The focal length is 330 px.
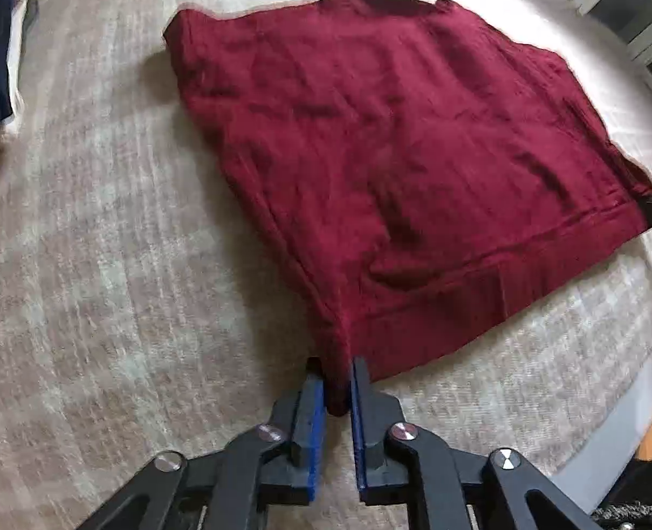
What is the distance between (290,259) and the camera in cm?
12.7

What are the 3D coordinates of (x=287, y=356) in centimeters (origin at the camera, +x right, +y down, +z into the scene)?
(-1.5, 3.6, 12.6)

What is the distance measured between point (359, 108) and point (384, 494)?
0.564 feet

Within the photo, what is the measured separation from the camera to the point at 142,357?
0.370 ft

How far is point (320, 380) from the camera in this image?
10.4 centimetres

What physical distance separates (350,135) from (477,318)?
0.11m

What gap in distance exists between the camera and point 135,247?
0.12 meters

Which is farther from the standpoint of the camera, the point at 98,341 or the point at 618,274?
the point at 618,274

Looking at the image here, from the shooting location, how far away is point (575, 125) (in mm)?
230

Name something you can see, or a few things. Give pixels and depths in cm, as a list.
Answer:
- pale checked bed cover (71,266): 11.5 cm

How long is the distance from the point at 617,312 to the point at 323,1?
0.33 metres

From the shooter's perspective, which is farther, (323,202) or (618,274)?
(618,274)

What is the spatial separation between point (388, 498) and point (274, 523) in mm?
72

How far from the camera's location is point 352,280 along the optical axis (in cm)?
13.7

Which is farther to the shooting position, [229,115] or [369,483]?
[229,115]

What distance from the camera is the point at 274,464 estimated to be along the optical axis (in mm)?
69

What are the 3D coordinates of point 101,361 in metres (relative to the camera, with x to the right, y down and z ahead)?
(-0.091, 0.038, 0.108)

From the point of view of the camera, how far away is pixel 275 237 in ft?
0.42
